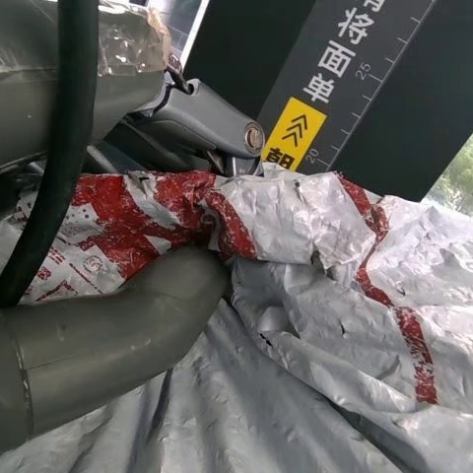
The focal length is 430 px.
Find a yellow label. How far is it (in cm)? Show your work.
Pixel: (301, 120)
Opposite edges: (275, 127), (309, 145)
Span in pixels = sqrt((309 - 275)**2 + (145 - 127)**2) = 38 px
Physical span ~ 2.1 cm
Depth = focal length * physical span / span in pixels = 430 * 2.1 / 38 = 23.8 cm
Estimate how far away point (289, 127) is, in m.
0.226
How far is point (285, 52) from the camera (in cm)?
21.2
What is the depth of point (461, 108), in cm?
20.0
